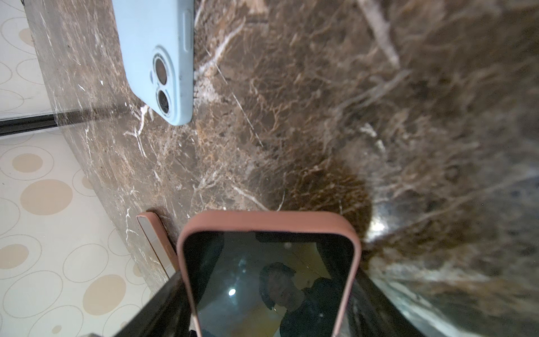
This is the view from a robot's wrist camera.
Q1. Nudging the light-blue phone seen at (154, 24) sideways with fingers on its right side in the camera's view: toward the gripper or away from the gripper? Return JSON.
A1. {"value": "away from the gripper"}

Q2. Would shifting the gripper to the left, as the camera sees it, shrink its sideways misalignment with the light-blue phone seen at (154, 24)? Return JSON.
A2. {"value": "yes"}

